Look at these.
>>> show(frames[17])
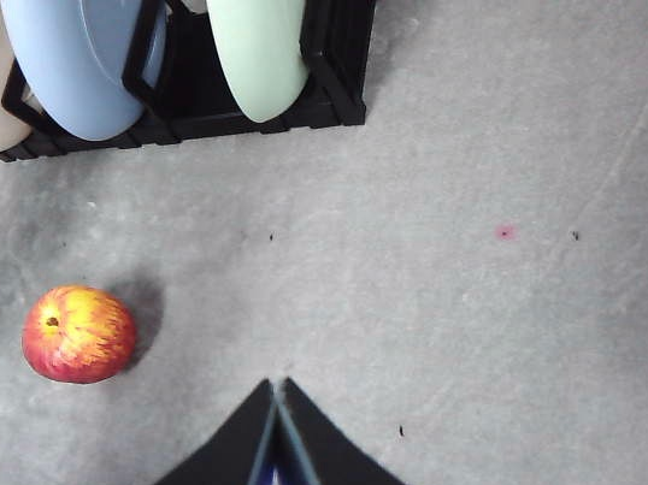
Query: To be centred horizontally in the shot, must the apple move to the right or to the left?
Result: right
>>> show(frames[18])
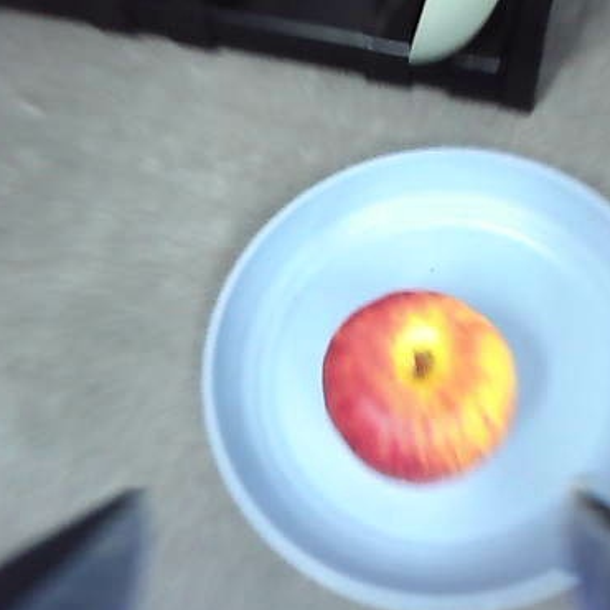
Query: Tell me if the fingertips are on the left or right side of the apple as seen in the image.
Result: left
